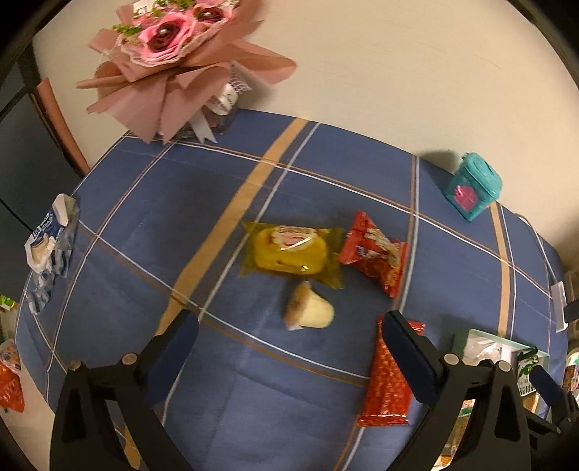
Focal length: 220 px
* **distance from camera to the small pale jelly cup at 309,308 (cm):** 19.2
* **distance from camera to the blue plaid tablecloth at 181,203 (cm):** 28.8
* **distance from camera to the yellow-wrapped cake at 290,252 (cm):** 21.1
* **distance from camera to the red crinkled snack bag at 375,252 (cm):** 21.1
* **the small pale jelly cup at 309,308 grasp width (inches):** 1.7
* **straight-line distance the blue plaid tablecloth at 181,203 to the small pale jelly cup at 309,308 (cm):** 22.9
